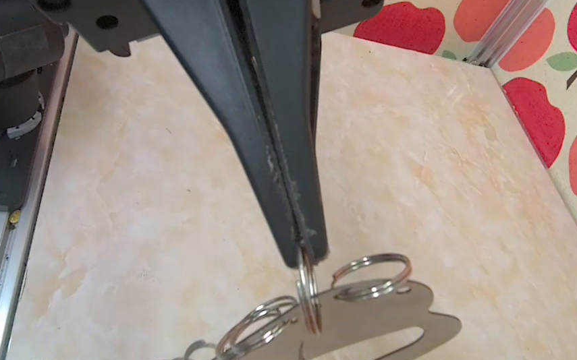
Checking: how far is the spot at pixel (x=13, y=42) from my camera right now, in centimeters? 34.8 cm
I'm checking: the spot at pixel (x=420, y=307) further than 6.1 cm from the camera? yes
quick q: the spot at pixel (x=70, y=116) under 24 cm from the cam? no
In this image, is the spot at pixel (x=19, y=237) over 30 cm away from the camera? yes
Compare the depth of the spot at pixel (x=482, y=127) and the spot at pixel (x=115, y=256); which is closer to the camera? the spot at pixel (x=115, y=256)
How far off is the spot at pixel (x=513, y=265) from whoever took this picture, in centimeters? 58.2 cm
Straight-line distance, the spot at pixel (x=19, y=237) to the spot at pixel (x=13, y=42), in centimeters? 15.4 cm
